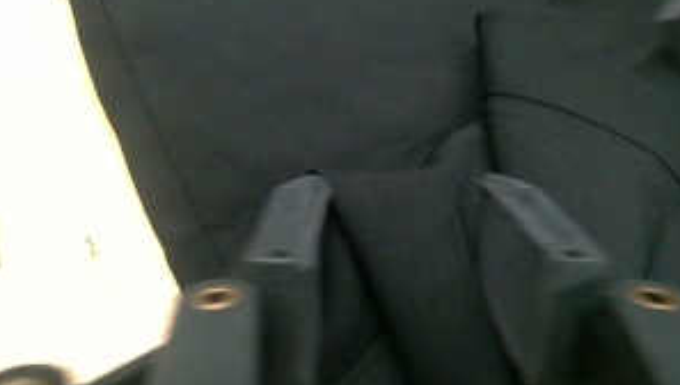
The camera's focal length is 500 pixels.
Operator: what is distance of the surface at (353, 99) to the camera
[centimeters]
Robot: 15.4 centimeters
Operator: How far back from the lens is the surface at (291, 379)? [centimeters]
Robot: 7.3 centimeters
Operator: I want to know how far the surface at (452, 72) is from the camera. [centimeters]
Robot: 16.0 centimeters
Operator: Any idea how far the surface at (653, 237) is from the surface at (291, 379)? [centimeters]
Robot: 10.0 centimeters
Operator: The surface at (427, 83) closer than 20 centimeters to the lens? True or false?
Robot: true
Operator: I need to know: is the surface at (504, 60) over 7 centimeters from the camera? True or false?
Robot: true
